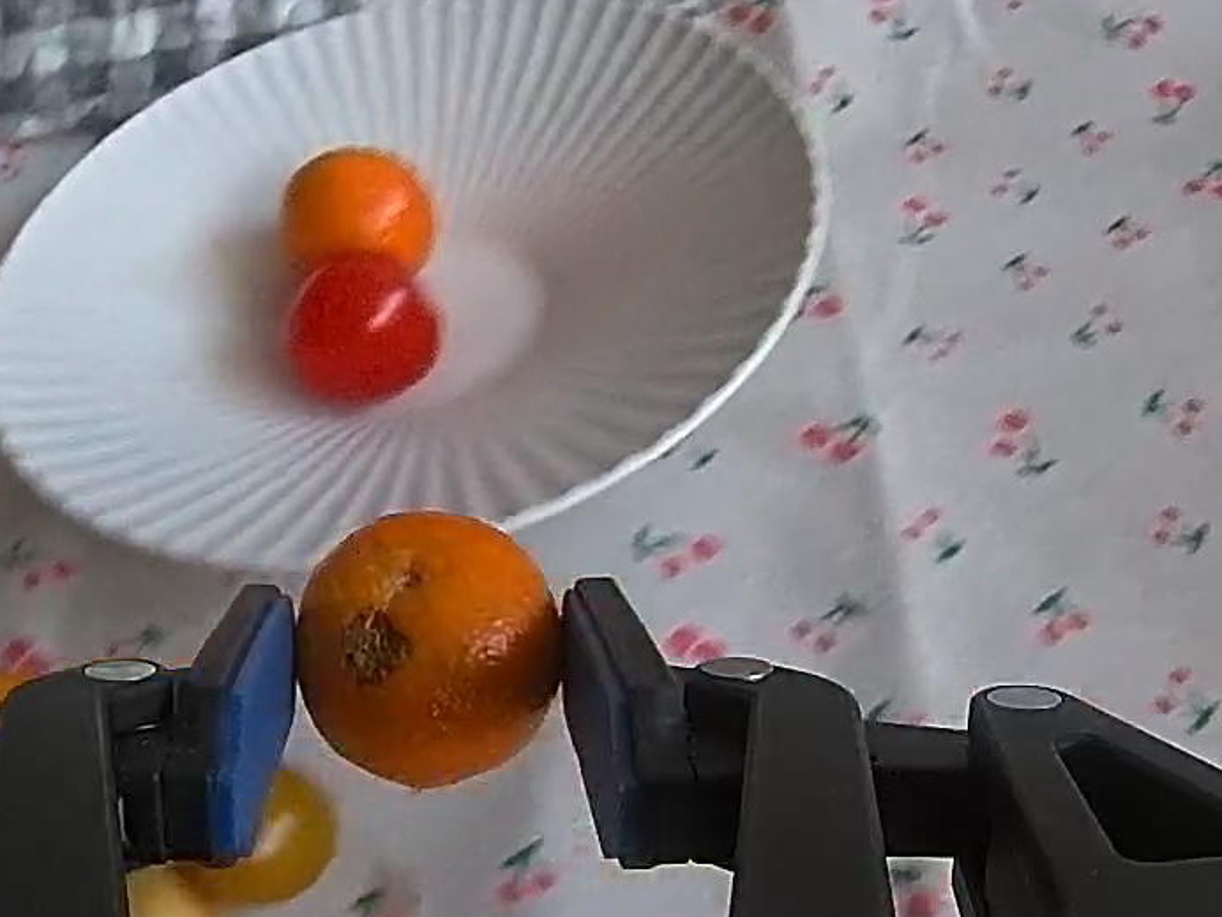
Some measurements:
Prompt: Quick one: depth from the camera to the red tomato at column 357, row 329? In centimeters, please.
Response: Looks like 31.2 centimeters.

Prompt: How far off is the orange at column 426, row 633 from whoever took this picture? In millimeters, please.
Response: The depth is 128 millimeters.

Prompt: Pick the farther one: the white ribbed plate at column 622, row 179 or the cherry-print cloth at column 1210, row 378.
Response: The white ribbed plate is farther.

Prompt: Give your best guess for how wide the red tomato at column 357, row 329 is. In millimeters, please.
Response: 37 millimeters, roughly.

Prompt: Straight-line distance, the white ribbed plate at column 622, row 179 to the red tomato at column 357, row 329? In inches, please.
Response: Roughly 3.4 inches.

